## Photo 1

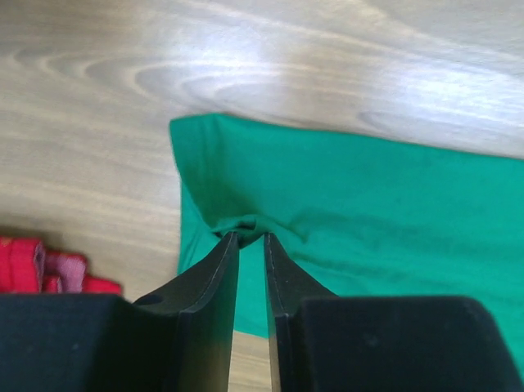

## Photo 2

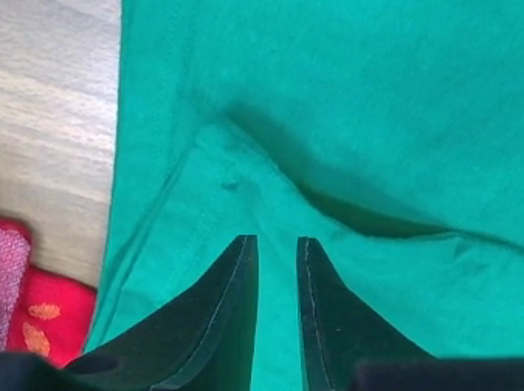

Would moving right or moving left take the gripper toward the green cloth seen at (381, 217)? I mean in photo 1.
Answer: right
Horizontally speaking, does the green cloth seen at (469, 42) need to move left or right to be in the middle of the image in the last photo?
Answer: left
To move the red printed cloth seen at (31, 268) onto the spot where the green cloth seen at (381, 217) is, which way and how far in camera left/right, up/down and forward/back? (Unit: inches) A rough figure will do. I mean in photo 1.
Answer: 10 in right, 2 in up and 0 in back
